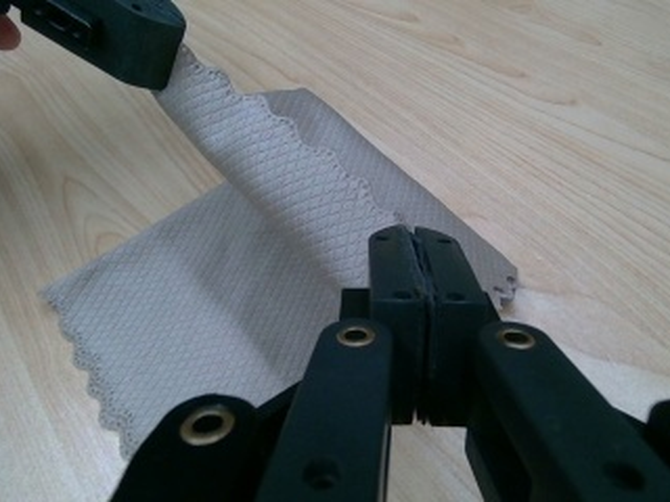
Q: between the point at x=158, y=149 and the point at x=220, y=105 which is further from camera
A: the point at x=158, y=149
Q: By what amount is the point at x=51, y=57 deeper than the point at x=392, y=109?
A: 0.060m
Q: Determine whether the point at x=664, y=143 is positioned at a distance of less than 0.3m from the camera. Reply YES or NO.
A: YES
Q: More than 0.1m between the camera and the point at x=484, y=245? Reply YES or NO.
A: YES
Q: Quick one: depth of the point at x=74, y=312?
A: 0.188m
